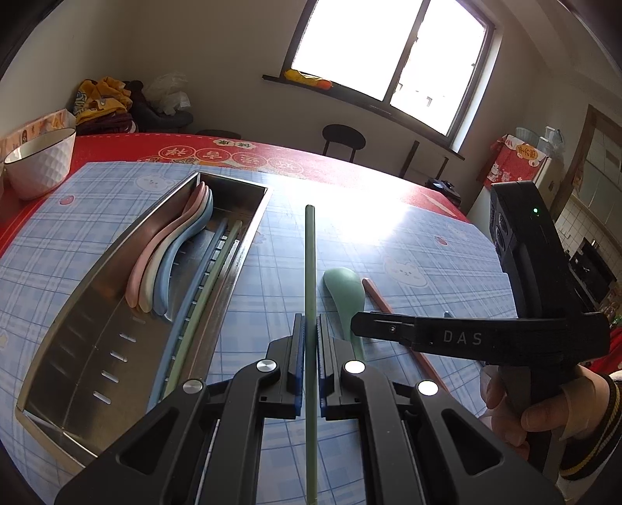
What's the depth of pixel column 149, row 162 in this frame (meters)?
The depth is 0.314 m.

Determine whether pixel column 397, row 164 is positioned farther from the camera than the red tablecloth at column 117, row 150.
yes

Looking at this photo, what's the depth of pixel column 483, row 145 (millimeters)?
Roughly 1419 mm.

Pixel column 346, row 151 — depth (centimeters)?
It's 126.9 cm away.

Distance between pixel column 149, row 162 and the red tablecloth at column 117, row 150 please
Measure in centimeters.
12.2 cm

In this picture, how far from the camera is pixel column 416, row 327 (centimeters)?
Somewhere near 11.4 cm.

